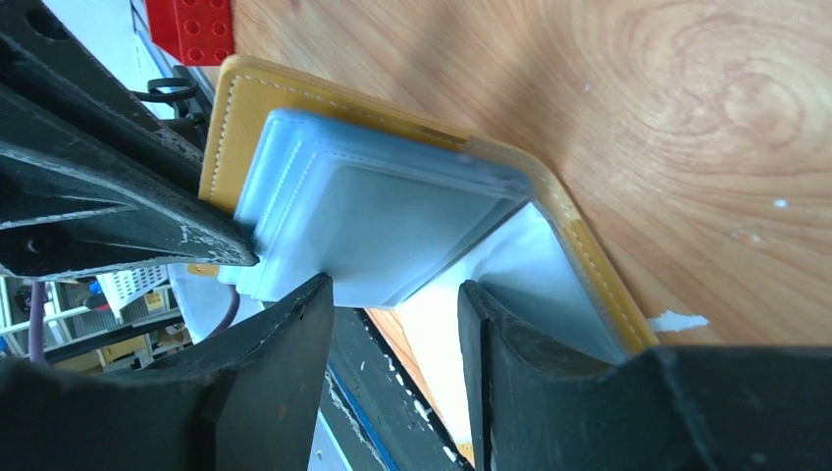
Does the red block at pixel column 188, row 22 appear on the left or right relative to the tool tip?
(1) left
(2) right
Answer:
1
what's the forward distance to the red block at pixel column 188, row 22 from the fingertips along the gripper's pointing direction
(1) 31 mm
(2) 187 mm
(3) 103 mm
(4) 56 mm
Answer:
2
